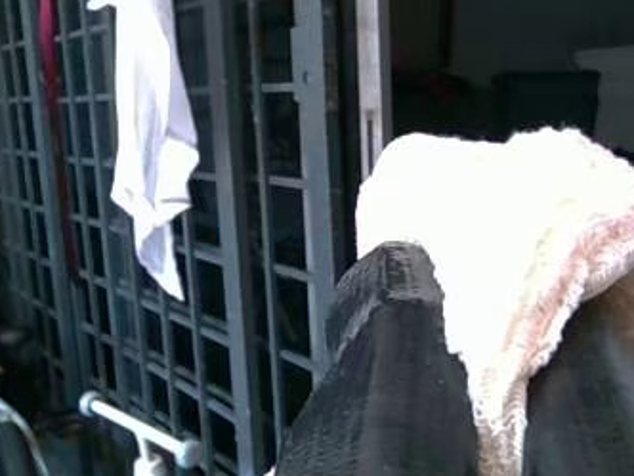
### Report the point-to-point distance between point (625, 239) and point (243, 102).
A) 59.2 centimeters
B) 108.9 centimeters
B

### what depth is point (230, 345) at
A) 248.1 centimeters
B) 121.7 centimeters
B

### Point (243, 102) farther than point (457, 268) by?
A) 18.3 centimeters
B) 32.9 centimeters
C) 105.8 centimeters
D) 59.0 centimeters
C

### Please tell me the depth of point (625, 239) as seen from the camera.
A) 13.6 centimeters
B) 6.6 centimeters
C) 3.2 centimeters
D) 27.8 centimeters
B

### Tell me how far into the scene point (432, 379) sits, measured from the camera.
A) 6.4 centimeters
B) 13.6 centimeters
A

### Tell me the distance from the viewpoint to point (220, 201).
A) 330.2 centimeters
B) 232.6 centimeters
C) 115.5 centimeters
D) 163.9 centimeters
C

